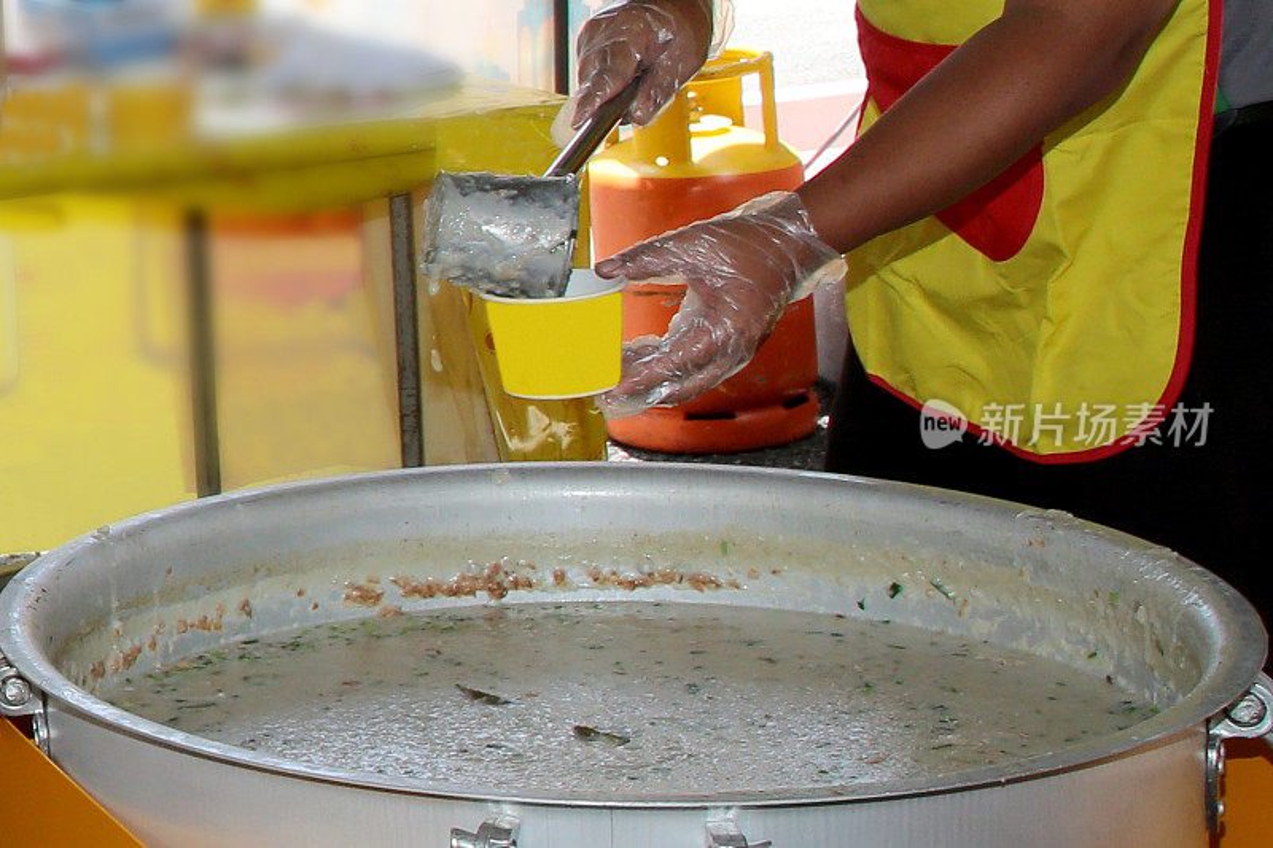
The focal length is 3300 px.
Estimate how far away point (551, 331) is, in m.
2.579
